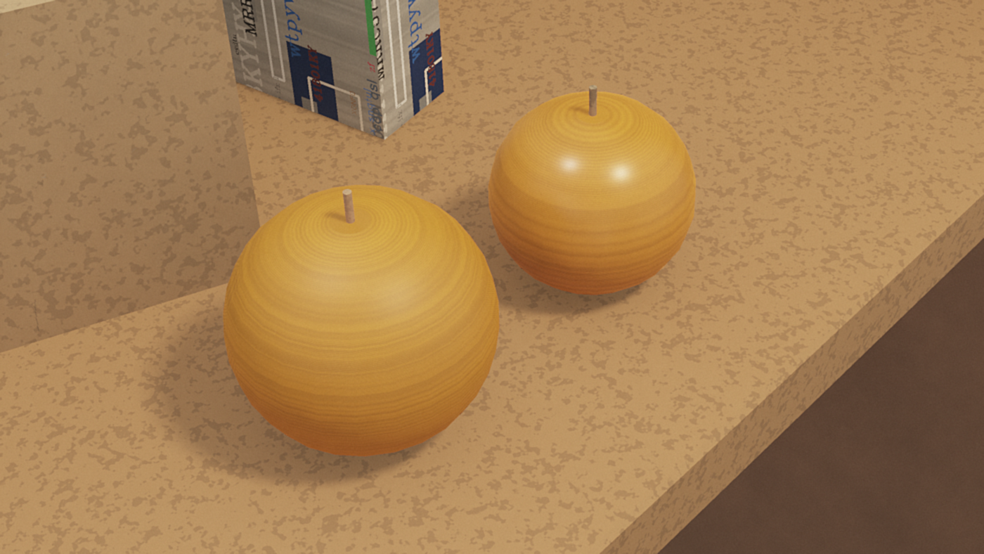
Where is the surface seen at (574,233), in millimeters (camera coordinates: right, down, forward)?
(26, -14, 477)

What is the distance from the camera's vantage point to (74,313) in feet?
1.67

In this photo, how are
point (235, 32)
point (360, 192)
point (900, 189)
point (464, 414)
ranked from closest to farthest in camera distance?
point (360, 192)
point (464, 414)
point (900, 189)
point (235, 32)

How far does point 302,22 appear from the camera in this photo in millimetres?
577

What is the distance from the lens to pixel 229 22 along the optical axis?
60.3cm

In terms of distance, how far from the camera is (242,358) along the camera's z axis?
43.2 cm

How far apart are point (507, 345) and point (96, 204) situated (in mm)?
139

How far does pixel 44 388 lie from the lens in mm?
491

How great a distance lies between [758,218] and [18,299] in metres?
0.25

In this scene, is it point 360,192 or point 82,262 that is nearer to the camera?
point 360,192

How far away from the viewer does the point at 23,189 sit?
47.2 cm

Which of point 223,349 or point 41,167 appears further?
point 223,349

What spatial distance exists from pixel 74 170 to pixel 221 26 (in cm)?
6.5

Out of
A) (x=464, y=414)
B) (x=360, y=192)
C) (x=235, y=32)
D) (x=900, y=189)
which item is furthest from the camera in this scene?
(x=235, y=32)

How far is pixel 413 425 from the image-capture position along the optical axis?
0.43 m

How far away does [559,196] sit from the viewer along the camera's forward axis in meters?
0.48

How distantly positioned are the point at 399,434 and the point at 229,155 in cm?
12.1

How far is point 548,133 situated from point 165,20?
12.2 centimetres

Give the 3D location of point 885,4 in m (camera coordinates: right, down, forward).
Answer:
(0.167, -0.116, 0.652)

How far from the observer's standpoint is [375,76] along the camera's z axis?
1.870 feet

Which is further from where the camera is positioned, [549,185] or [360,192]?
[549,185]

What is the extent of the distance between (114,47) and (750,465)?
23.04 inches

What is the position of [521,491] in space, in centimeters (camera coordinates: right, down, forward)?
(0.9, 6.3, 45.1)
